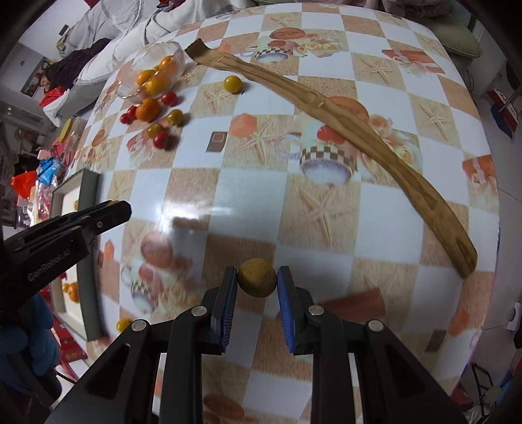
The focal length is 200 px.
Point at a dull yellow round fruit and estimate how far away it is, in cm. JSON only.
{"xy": [256, 276], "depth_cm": 12.0}
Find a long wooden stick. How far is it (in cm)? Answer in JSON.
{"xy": [417, 193], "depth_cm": 12.9}
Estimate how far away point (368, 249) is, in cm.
14.6
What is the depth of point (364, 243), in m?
0.15
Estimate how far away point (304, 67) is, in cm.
18.2
